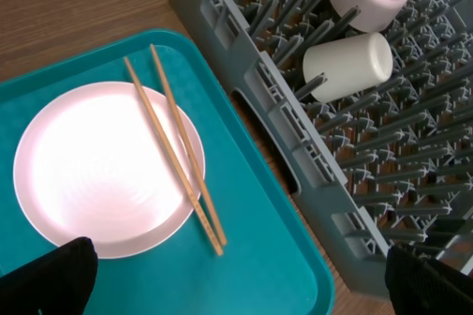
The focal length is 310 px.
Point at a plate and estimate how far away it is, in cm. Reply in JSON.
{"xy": [98, 189], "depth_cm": 32.3}
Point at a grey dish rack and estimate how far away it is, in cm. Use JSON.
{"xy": [411, 156], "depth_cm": 43.2}
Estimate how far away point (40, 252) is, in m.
0.30
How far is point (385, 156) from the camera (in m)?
0.41
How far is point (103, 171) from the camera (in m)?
0.33
